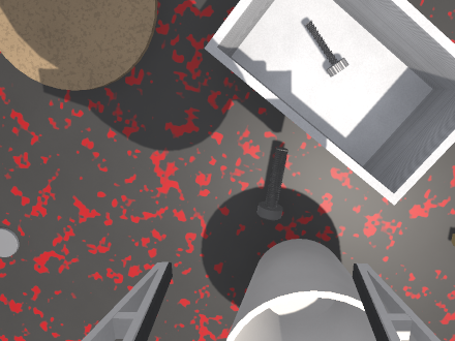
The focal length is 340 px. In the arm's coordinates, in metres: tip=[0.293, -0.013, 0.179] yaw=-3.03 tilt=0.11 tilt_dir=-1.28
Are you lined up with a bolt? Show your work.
Bolt: pixel (271, 203)
Going straight down, the gripper lands at: (266, 181)
Gap right in the picture: about 0.003 m
Gap up in the picture: about -0.010 m
Picture right, in the arm's axes = (cos(yaw), sin(yaw)) = (cos(-3.03), sin(-3.03)) = (-0.994, -0.111)
Picture up, in the arm's axes = (-sin(yaw), cos(yaw)) = (0.111, -0.994)
Move = gap right * picture right + gap up * picture up = 0.003 * (-0.994, -0.111) + (-0.010) * (0.111, -0.994) = (-0.004, 0.010) m
Target = tip + move = (0.293, -0.013) + (-0.004, 0.010) = (0.289, -0.003) m
Distance to move = sqrt((-0.004)^2 + 0.010^2) = 0.011 m
Lined up (within 0.02 m)? 0.011 < 0.02, so yes
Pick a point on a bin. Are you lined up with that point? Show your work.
Bin: pixel (385, 78)
Going straight down, the gripper lands at: (266, 181)
Gap right in the picture: about 0.068 m
Gap up in the picture: about 0.063 m
Picture right, in the arm's axes = (cos(yaw), sin(yaw)) = (cos(-3.03), sin(-3.03)) = (-0.994, -0.111)
Picture up, in the arm's axes = (-sin(yaw), cos(yaw)) = (0.111, -0.994)
Move = gap right * picture right + gap up * picture up = 0.068 * (-0.994, -0.111) + 0.063 * (0.111, -0.994) = (-0.061, -0.070) m
Target = tip + move = (0.293, -0.013) + (-0.061, -0.070) = (0.232, -0.083) m
Distance to move = sqrt((-0.061)^2 + (-0.070)^2) = 0.093 m
Lined up (within 0.02 m)? 0.093 >= 0.02, so no
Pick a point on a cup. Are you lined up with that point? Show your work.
Cup: pixel (304, 316)
Going straight down, the gripper lands at: (266, 181)
Gap right in the picture: about 0.026 m
Gap up in the picture: about -0.092 m
Picture right, in the arm's axes = (cos(yaw), sin(yaw)) = (cos(-3.03), sin(-3.03)) = (-0.994, -0.111)
Picture up, in the arm's axes = (-sin(yaw), cos(yaw)) = (0.111, -0.994)
Move = gap right * picture right + gap up * picture up = 0.026 * (-0.994, -0.111) + (-0.092) * (0.111, -0.994) = (-0.036, 0.089) m
Target = tip + move = (0.293, -0.013) + (-0.036, 0.089) = (0.257, 0.076) m
Distance to move = sqrt((-0.036)^2 + 0.089^2) = 0.096 m
Lined up (within 0.02 m)? 0.096 >= 0.02, so no
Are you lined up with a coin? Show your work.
Coin: pixel (6, 243)
Going straight down, the gripper lands at: (266, 181)
Gap right in the picture: about -0.170 m
Gap up in the picture: about -0.042 m
Picture right, in the arm's axes = (cos(yaw), sin(yaw)) = (cos(-3.03), sin(-3.03)) = (-0.994, -0.111)
Picture up, in the arm's axes = (-sin(yaw), cos(yaw)) = (0.111, -0.994)
Move = gap right * picture right + gap up * picture up = -0.170 * (-0.994, -0.111) + (-0.042) * (0.111, -0.994) = (0.164, 0.061) m
Target = tip + move = (0.293, -0.013) + (0.164, 0.061) = (0.457, 0.048) m
Distance to move = sqrt(0.164^2 + 0.061^2) = 0.175 m
Lined up (within 0.02 m)? 0.175 >= 0.02, so no
